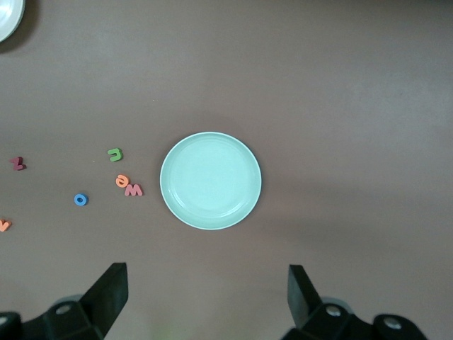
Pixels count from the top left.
**Operator question: is the pale mint plate seen at column 209, row 173 to the gripper's left in this view?**
Yep.

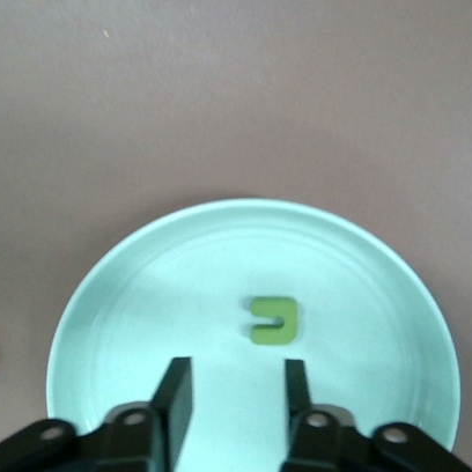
**Operator question: is the pale mint plate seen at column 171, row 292 to the gripper's left in this view?**
Yep.

